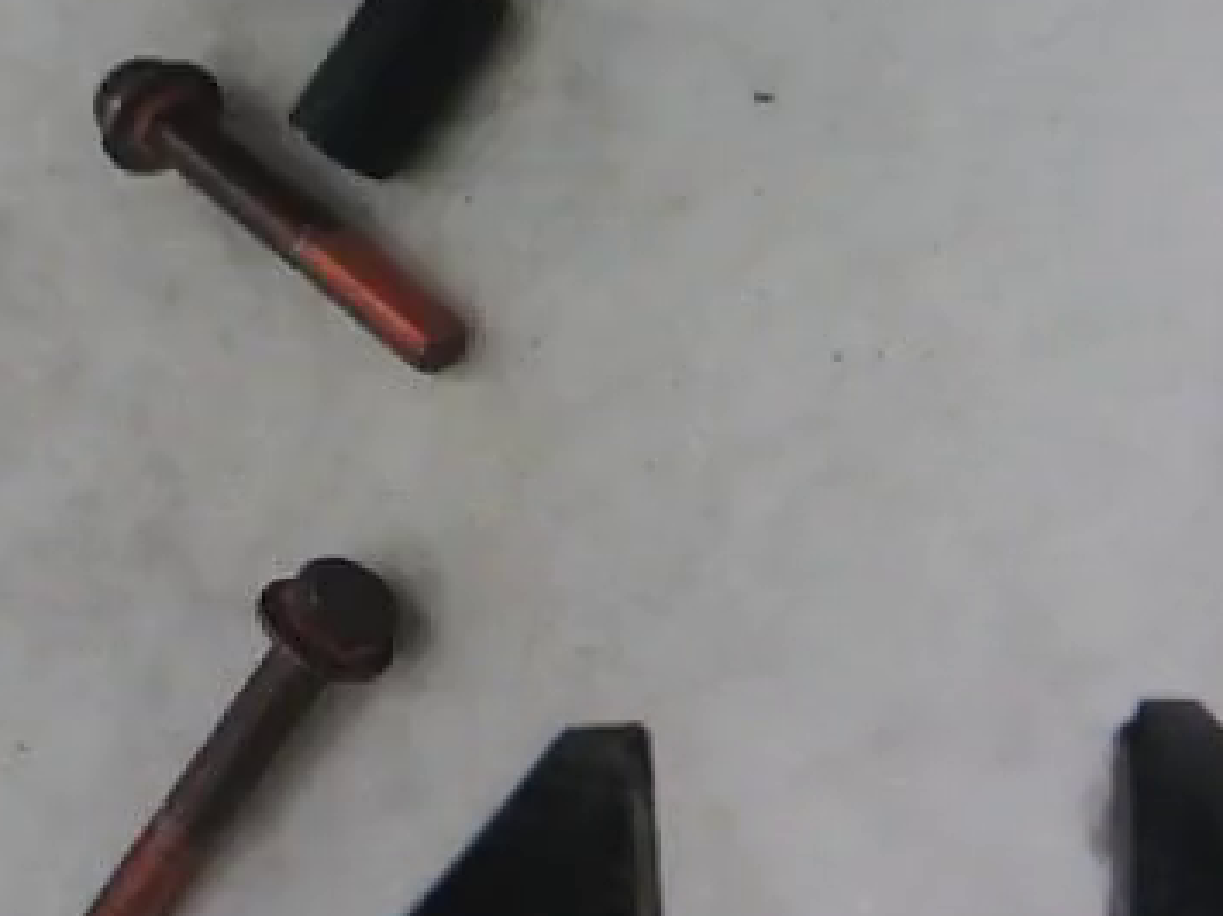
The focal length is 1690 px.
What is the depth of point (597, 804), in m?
0.10
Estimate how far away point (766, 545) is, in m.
0.23
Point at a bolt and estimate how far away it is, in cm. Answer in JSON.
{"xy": [335, 614], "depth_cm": 23.5}
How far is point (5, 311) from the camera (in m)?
0.28
